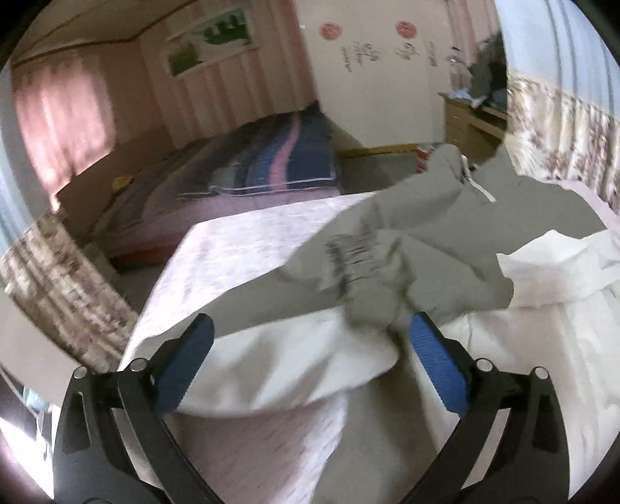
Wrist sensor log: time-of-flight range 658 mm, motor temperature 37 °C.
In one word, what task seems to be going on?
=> Folding
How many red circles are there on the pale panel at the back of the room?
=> There are two red circles on the panel.
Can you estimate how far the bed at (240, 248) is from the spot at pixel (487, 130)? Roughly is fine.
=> 1606 millimeters.
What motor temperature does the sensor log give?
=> The motor temperature is 37 °C.
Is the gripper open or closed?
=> It is open.
